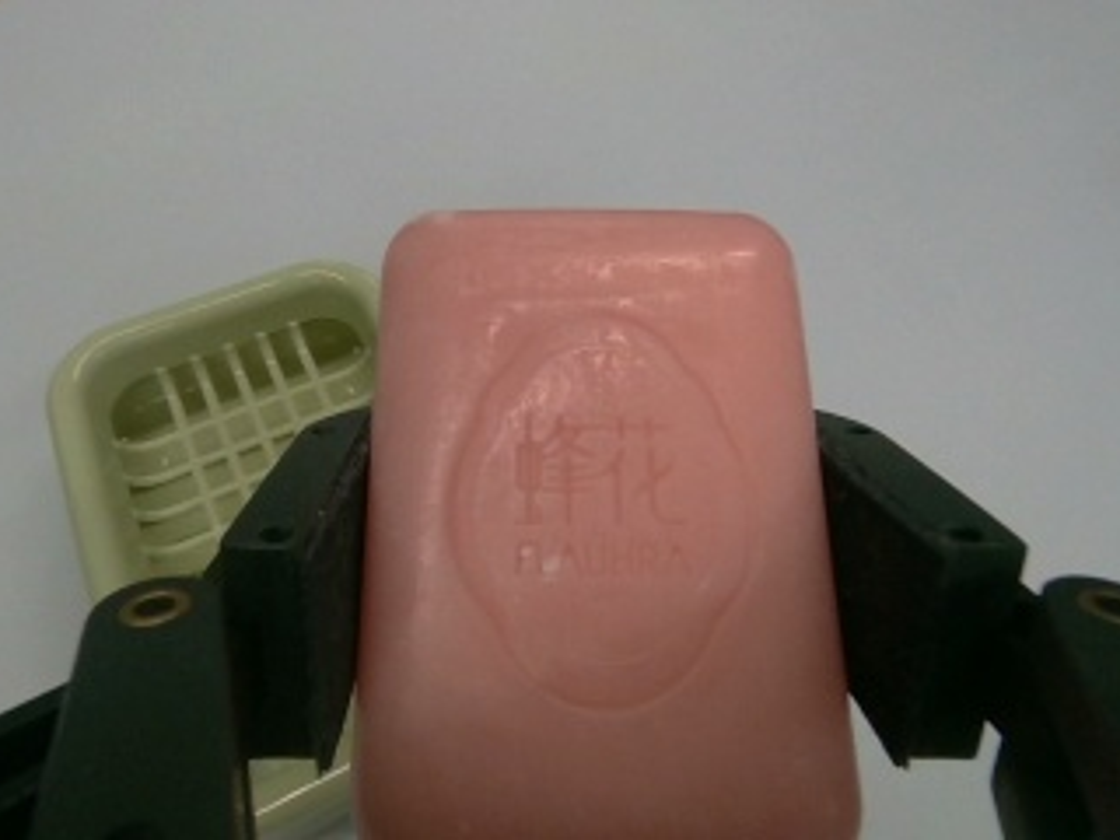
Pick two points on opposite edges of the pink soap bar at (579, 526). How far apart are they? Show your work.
Physical size ~ 4.6 cm
Opposite edges: (369, 526), (824, 526)
Apparent size = 824 - 369 = 455 px
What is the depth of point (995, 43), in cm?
31.9
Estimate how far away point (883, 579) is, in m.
0.073
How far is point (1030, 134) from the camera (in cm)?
29.1
